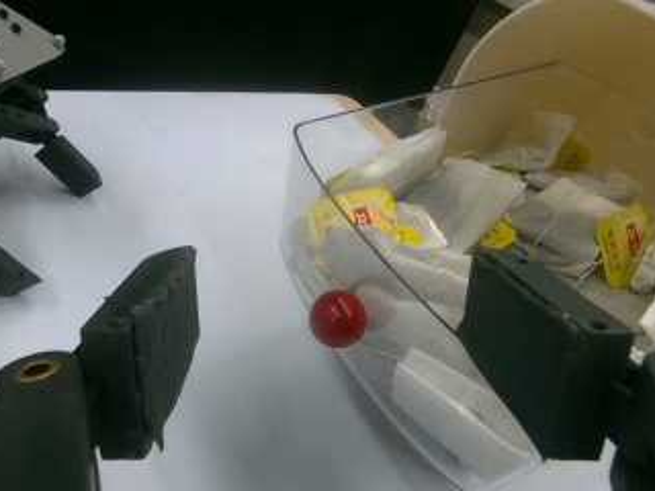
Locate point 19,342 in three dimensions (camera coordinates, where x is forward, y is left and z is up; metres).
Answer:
(0.213, 0.157, -0.050)

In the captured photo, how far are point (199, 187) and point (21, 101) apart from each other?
133mm

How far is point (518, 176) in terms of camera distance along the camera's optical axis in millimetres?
208

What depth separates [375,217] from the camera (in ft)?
0.56

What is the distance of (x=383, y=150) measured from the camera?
185 mm

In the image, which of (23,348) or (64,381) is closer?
(64,381)

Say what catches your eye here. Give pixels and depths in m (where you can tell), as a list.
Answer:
- tea bags (471, 205): 0.187 m
- small red knob (338, 316)

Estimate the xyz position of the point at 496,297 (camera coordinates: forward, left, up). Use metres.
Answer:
(0.090, -0.033, -0.010)

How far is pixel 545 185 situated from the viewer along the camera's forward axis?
211mm

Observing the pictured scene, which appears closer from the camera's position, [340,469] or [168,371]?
[168,371]

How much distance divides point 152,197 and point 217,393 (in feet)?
0.54

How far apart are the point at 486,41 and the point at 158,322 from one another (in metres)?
0.17

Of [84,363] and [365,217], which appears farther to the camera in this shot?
[365,217]

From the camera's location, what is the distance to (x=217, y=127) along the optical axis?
1.388 feet

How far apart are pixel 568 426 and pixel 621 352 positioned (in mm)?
14

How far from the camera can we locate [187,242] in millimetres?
302

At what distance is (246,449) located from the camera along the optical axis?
0.22 metres

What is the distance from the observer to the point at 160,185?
33.6 cm
